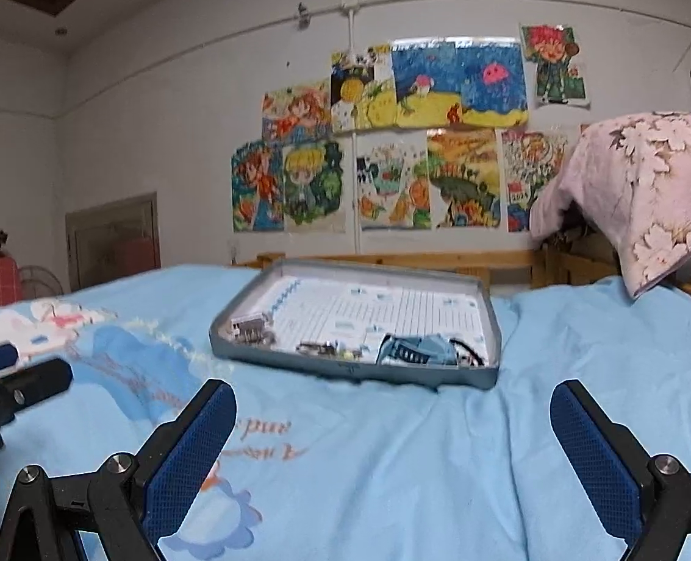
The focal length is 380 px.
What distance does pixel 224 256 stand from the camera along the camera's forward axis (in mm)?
1566

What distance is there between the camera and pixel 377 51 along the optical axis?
4.130 ft

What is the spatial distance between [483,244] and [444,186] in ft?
0.826

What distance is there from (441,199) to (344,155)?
399 millimetres

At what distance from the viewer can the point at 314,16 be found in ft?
4.279

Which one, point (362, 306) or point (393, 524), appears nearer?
point (393, 524)

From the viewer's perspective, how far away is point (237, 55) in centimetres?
142.3

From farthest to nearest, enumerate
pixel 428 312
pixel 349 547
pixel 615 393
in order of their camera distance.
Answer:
1. pixel 428 312
2. pixel 615 393
3. pixel 349 547

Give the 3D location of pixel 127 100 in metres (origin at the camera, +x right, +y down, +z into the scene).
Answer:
(-1.233, -0.966, 1.639)

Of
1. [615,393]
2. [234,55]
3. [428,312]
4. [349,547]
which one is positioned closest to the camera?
[349,547]

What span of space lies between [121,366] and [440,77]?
1339 millimetres

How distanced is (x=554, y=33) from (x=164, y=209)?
1.866 meters

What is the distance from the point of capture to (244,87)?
1432mm

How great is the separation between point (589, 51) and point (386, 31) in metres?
0.811

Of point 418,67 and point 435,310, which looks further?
point 418,67

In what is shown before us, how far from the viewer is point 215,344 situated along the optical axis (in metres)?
0.436

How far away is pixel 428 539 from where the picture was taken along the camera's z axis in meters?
0.166

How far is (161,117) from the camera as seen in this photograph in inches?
62.14

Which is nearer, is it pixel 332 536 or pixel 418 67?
pixel 332 536

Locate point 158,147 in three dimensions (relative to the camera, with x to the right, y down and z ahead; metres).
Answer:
(-0.933, -0.642, 1.601)

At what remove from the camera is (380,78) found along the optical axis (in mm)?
1274

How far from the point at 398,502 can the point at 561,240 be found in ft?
3.289

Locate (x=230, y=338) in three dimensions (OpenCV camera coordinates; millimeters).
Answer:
(-148, 73, 462)
